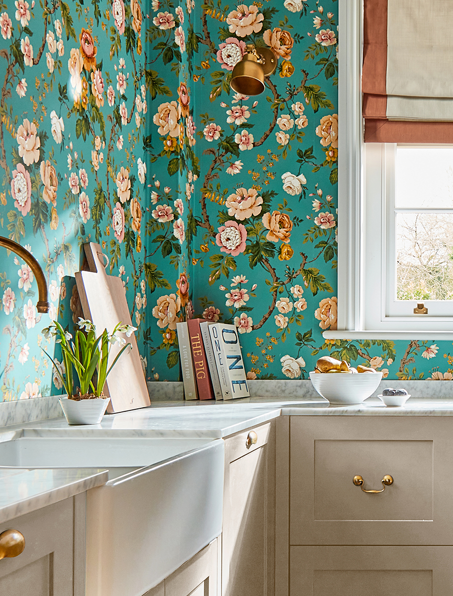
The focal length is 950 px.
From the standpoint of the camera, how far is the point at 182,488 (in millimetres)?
1590

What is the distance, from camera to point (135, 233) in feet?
9.82

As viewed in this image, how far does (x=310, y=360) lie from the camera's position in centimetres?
317

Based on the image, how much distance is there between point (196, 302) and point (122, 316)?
524 millimetres

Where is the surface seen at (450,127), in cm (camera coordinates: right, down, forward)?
(75, -57, 317)

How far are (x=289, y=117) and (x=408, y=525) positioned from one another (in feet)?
4.66

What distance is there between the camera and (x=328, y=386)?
2795 millimetres

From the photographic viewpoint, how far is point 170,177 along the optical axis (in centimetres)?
313

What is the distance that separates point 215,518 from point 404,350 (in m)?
1.44

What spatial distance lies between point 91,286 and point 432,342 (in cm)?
118

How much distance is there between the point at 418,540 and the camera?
2564mm

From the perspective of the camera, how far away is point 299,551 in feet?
8.50

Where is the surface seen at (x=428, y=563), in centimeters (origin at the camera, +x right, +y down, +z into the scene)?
(55, 73, 256)

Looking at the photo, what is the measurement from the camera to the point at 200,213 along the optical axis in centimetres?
324

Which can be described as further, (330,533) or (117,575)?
(330,533)

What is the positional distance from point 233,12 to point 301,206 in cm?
69

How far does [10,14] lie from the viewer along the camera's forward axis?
6.97 ft

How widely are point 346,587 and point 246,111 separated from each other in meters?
1.59

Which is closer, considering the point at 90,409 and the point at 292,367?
the point at 90,409

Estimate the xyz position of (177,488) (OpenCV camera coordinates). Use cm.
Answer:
(-8, 31, 156)

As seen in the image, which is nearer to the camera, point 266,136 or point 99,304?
point 99,304

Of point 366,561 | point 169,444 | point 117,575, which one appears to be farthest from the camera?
point 366,561

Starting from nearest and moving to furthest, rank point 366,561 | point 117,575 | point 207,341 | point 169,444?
point 117,575, point 169,444, point 366,561, point 207,341
